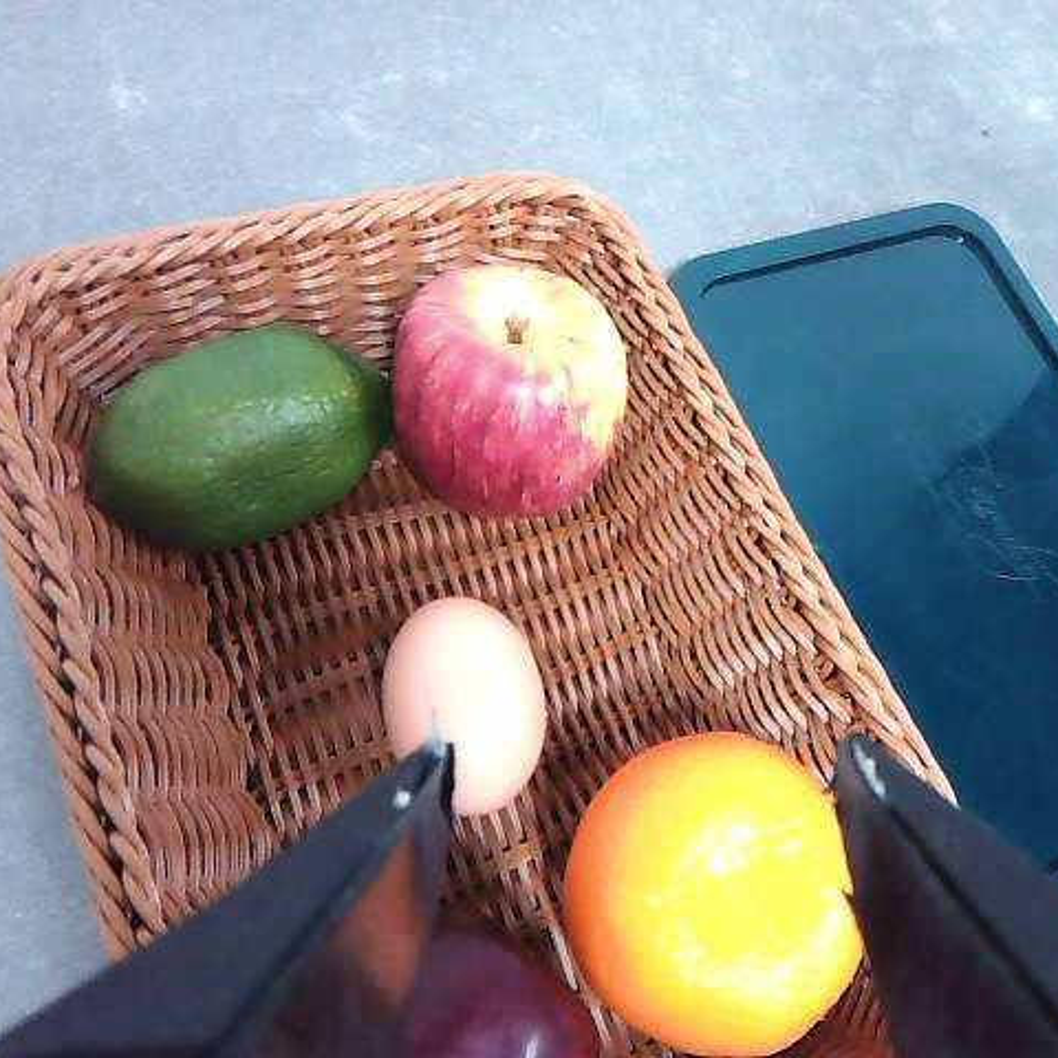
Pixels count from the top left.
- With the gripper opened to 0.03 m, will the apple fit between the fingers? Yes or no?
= No.
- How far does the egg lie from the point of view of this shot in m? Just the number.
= 0.264
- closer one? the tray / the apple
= apple
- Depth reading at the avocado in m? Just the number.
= 0.271
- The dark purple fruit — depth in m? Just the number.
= 0.218
